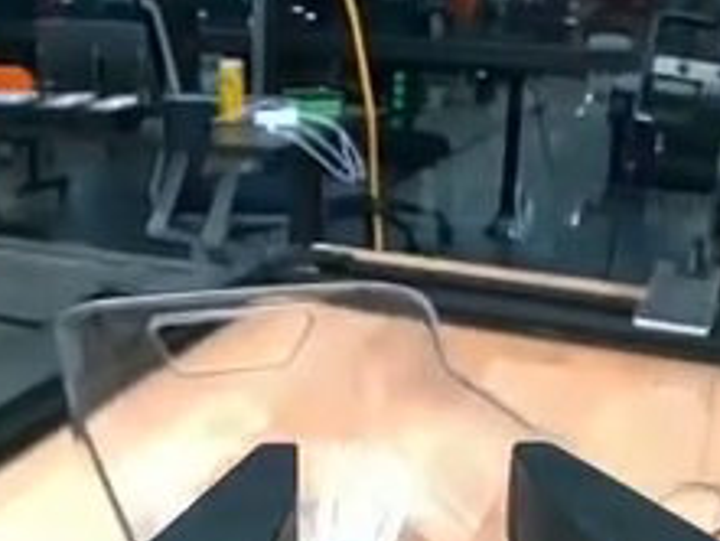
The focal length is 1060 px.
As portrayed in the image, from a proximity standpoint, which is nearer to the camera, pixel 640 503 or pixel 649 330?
pixel 640 503

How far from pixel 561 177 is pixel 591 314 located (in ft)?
10.009

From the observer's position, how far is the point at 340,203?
2940mm

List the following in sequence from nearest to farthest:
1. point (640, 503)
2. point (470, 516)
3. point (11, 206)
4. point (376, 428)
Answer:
point (640, 503)
point (470, 516)
point (376, 428)
point (11, 206)

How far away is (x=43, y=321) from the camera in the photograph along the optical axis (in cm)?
334.2

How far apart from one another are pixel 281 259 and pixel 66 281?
9.845 feet

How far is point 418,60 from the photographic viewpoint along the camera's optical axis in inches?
148.47

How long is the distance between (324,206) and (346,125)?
0.197 metres

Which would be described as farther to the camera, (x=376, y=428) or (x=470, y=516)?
(x=376, y=428)

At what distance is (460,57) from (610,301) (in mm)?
2981

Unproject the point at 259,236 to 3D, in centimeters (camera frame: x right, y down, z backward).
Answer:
(-31.4, -10.3, -323.9)

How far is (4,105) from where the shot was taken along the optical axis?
2277mm

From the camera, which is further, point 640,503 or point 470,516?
point 470,516

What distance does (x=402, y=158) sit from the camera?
3883 mm

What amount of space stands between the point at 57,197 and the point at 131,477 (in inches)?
151.03

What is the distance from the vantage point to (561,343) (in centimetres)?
76.4

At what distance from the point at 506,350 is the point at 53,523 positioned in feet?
1.198

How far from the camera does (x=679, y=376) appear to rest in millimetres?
710

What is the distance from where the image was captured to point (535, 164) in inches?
149.12

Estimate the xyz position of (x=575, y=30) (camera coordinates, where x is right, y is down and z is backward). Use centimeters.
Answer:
(72.8, -81.6, -367.1)

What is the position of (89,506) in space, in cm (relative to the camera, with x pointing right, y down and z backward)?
(-13.0, 11.4, -49.8)

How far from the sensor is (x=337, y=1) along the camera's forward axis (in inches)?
147.47

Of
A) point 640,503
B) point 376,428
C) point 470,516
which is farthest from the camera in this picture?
point 376,428
